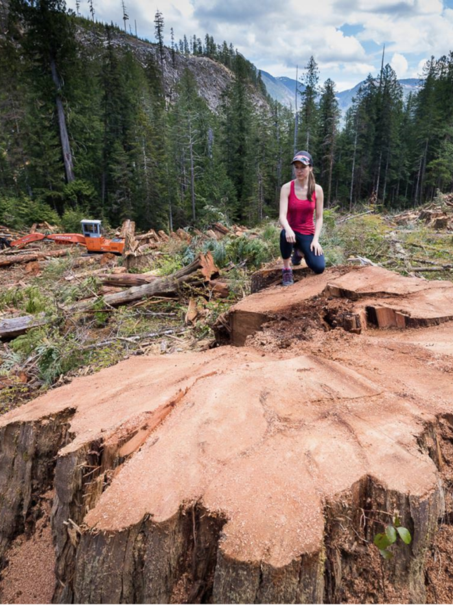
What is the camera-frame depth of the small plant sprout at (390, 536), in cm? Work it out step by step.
Edges: (380, 554), (409, 530)
Real span across the line of sight ~ 11.7 cm
Apparent span = sqrt((409 - 380)**2 + (554 - 530)**2) = 38 px
Focal length ~ 350 px
Depth = focal length * real span / apparent span = 350 * 11.7 / 38 = 107.8 cm
